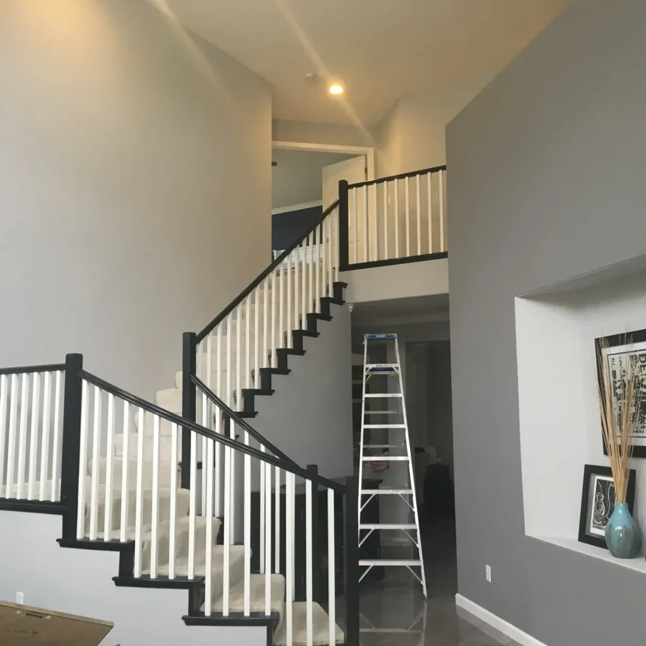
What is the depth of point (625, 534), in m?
3.221
